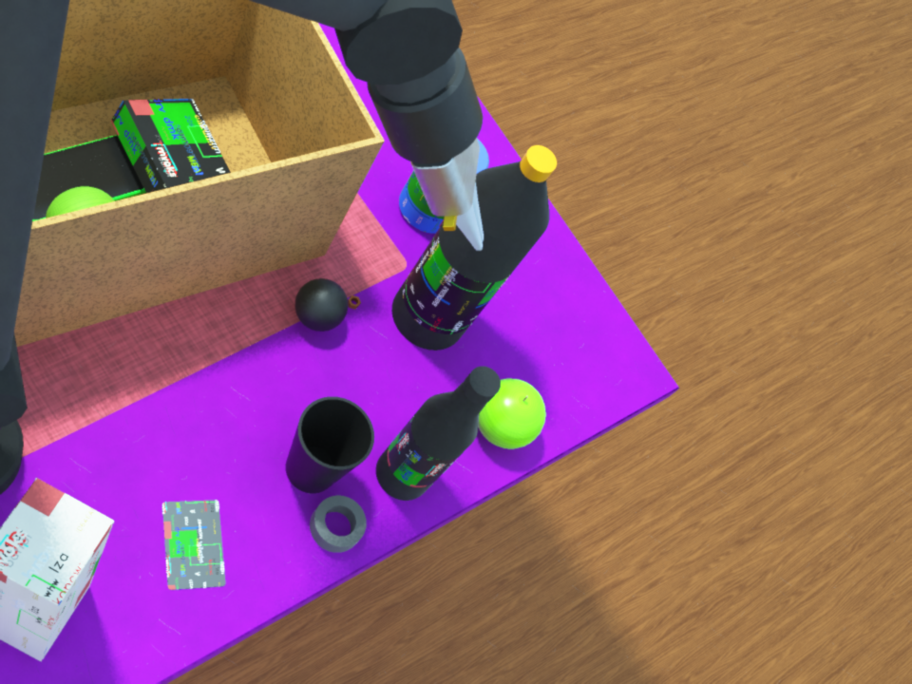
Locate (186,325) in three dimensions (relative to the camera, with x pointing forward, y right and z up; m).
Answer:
(1.252, -0.279, 0.017)

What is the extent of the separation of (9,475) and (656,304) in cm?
159.5

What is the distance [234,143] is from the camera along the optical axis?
1.373m

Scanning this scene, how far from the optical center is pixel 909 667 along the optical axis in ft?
7.437

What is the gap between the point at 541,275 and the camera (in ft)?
4.761

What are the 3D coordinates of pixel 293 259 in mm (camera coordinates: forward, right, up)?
(1319, -178, 90)

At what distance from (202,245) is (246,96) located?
27.5cm

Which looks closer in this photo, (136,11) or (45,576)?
(45,576)

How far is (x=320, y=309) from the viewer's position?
49.61 inches

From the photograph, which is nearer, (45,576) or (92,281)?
(45,576)

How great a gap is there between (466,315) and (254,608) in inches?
14.68

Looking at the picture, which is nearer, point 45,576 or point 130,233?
point 45,576

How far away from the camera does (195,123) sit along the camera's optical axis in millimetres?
1321

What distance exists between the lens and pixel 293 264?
1331 millimetres

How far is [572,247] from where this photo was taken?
148.8 centimetres

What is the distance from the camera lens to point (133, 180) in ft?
4.247

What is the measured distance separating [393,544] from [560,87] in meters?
1.621
